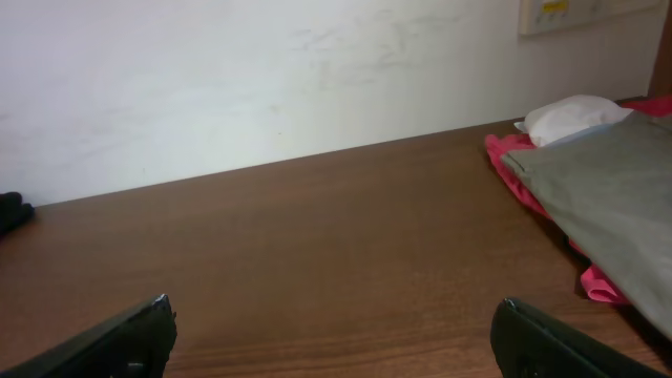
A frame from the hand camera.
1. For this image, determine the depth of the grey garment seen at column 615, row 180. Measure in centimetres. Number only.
34.4
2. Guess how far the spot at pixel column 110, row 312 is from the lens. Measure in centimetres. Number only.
36.2
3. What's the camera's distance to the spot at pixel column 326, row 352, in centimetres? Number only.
27.5
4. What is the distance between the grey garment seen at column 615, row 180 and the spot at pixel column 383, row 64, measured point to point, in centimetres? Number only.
35.6
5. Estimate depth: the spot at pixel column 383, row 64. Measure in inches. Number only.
22.1
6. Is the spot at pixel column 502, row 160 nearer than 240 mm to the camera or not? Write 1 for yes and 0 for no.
0
